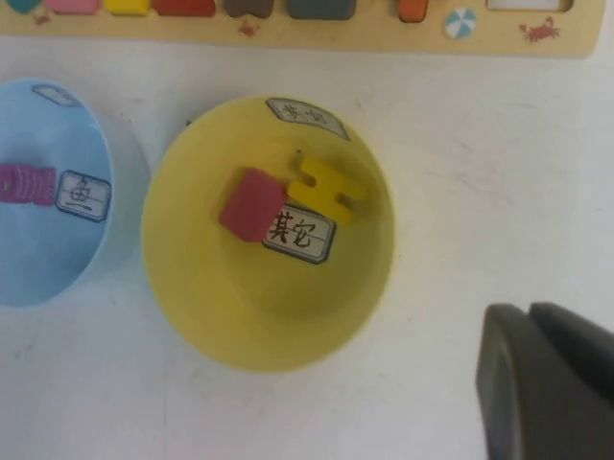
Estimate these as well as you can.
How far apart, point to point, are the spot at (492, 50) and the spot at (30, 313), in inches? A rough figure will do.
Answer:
12
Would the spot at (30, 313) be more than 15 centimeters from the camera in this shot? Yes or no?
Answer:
yes
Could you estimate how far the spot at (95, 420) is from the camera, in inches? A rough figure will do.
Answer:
13
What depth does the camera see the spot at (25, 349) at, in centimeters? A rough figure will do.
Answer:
36
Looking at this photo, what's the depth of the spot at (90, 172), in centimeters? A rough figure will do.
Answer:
34
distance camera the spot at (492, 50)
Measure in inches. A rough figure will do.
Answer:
10
